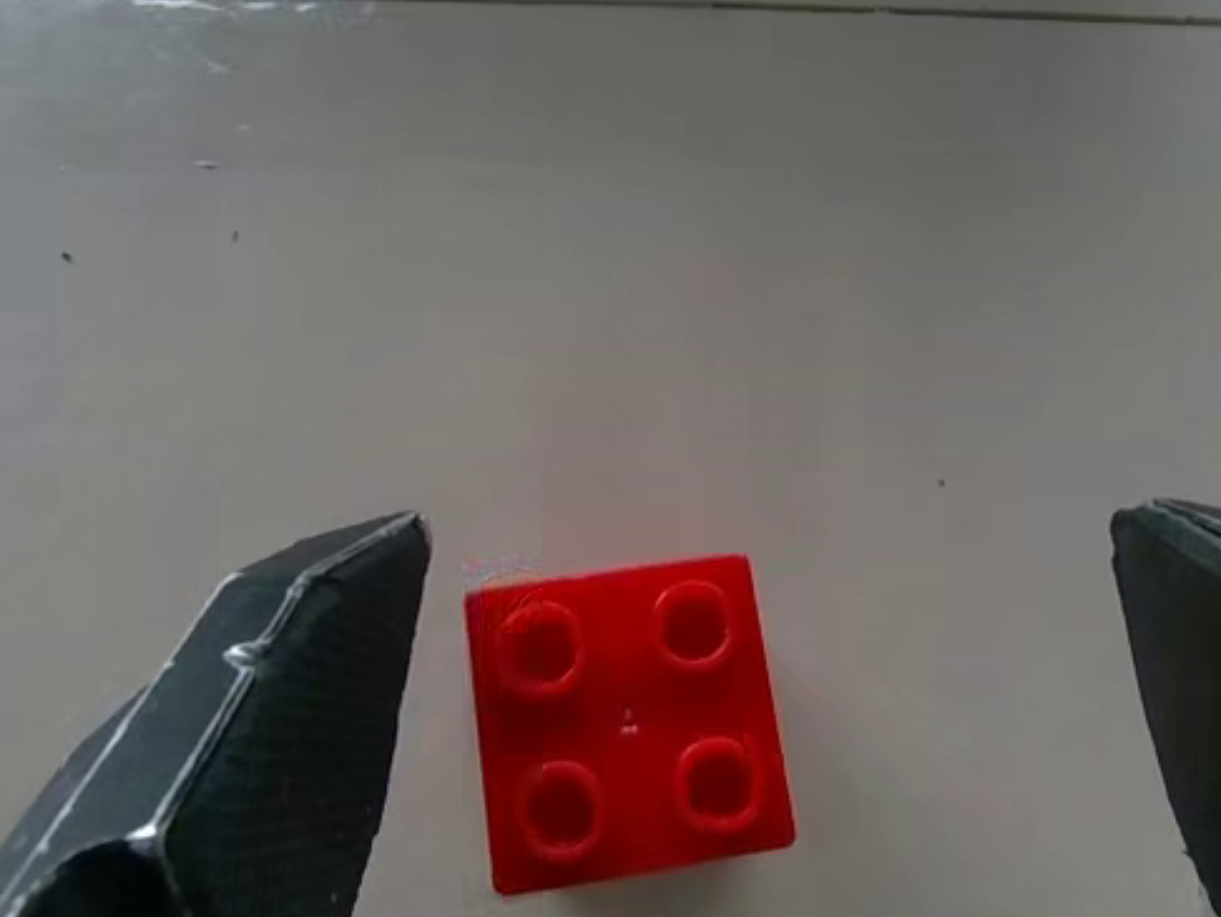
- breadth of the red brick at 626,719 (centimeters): 2.9
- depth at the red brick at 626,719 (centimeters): 9.8
